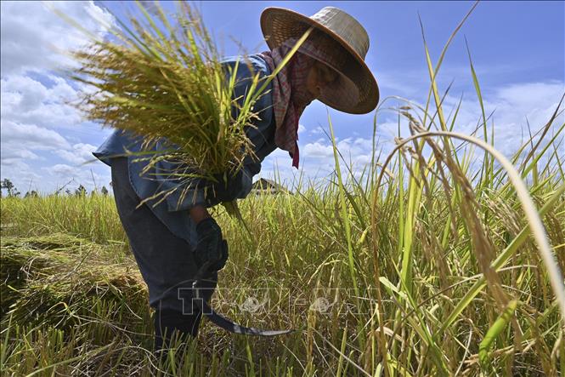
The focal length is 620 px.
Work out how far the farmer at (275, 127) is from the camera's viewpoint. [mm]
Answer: The depth is 2045 mm.
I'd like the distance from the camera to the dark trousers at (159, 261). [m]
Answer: I'd estimate 1.971 m.
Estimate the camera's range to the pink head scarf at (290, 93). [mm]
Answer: About 1942 mm.
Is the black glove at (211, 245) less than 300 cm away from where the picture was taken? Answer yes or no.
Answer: Yes
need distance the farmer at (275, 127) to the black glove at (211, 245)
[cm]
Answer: Close to 46.3 cm.
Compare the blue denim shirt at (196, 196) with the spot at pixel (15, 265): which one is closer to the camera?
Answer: Pretty sure it's the blue denim shirt at (196, 196).
